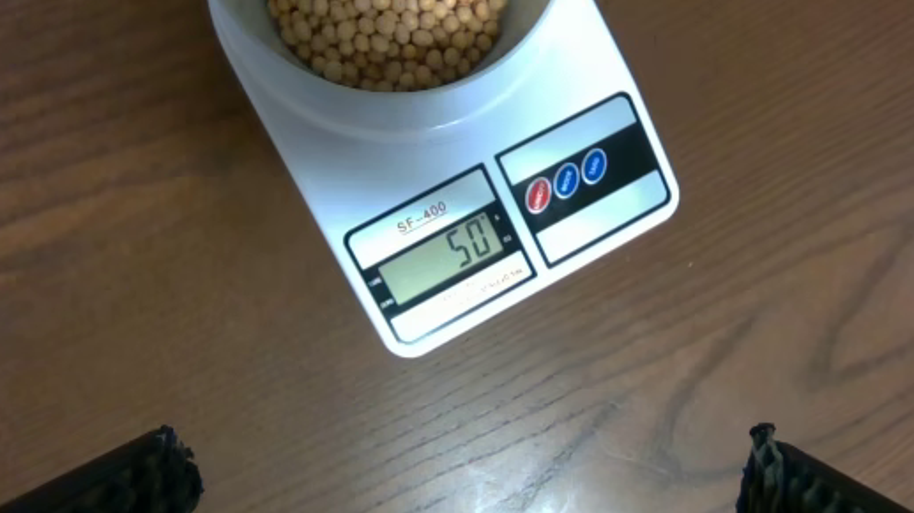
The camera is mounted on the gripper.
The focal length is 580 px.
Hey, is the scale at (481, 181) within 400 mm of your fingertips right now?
yes

